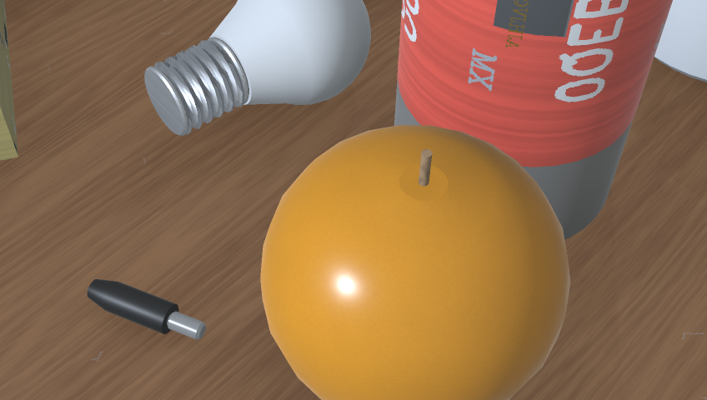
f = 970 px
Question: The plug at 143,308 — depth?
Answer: Approx. 287 mm

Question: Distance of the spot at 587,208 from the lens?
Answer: Approx. 311 mm

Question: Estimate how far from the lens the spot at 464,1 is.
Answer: Approx. 249 mm

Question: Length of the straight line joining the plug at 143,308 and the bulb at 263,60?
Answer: Approx. 91 mm

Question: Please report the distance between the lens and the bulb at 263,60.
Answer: Approx. 320 mm

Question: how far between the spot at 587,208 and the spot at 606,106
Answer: Approx. 49 mm

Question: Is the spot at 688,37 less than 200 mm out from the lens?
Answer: No

